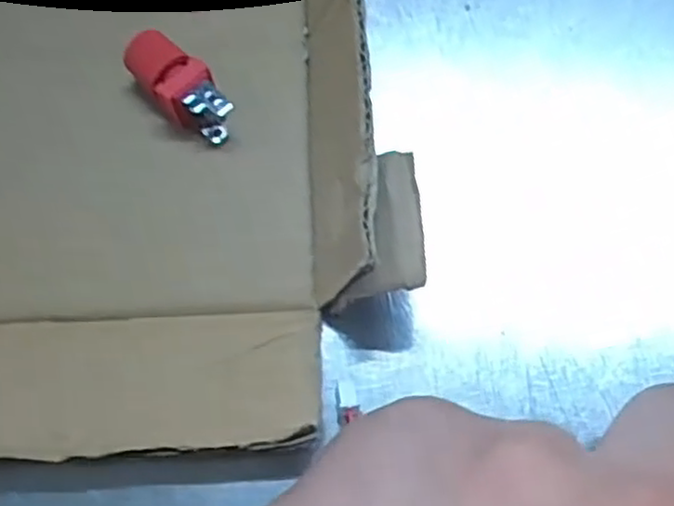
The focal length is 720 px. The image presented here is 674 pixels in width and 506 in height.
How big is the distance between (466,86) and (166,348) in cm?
41.4

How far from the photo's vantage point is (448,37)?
0.622 metres

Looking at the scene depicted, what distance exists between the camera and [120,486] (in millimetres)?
271

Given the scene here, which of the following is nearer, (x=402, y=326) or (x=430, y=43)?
(x=402, y=326)

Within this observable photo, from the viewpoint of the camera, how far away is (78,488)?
255 mm

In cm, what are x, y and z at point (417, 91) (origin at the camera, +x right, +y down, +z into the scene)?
(7.1, -14.0, 63.0)

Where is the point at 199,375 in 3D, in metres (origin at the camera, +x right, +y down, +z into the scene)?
(-0.061, 0.055, 0.325)

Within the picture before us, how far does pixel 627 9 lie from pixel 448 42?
15.2cm

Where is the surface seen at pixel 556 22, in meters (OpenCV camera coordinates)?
(0.189, -0.198, 0.621)

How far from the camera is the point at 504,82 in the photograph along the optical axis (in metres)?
0.634

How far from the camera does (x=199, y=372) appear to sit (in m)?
0.326

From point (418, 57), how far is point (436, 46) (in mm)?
18

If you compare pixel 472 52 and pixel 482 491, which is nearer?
pixel 482 491

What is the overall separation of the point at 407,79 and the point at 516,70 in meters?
0.097

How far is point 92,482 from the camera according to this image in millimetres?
262

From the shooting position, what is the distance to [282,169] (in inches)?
7.76

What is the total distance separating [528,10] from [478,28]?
4.5 cm

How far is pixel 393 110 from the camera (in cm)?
62.1

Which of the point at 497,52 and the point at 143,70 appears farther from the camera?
the point at 497,52

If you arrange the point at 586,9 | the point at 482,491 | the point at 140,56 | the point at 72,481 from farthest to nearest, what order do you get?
the point at 586,9
the point at 72,481
the point at 140,56
the point at 482,491

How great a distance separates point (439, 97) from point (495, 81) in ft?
0.168

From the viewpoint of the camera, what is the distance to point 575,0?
2.017 ft

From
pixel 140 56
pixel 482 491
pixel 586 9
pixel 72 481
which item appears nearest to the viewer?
pixel 482 491
